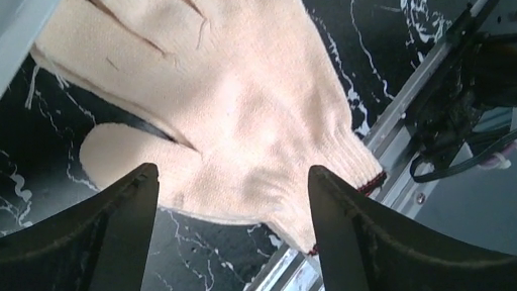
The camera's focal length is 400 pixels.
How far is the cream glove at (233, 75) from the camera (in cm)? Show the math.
True span ≈ 13.7 cm
Edge pixels: (82, 146), (318, 37)
Span in the image = √((318 − 82)² + (146 − 37)²) = 260 px
Depth = focal length × true span / span in the image = 400 × 13.7 / 260 = 21.1 cm
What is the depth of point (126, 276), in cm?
10.9
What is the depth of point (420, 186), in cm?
33.0
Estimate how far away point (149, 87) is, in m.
0.189
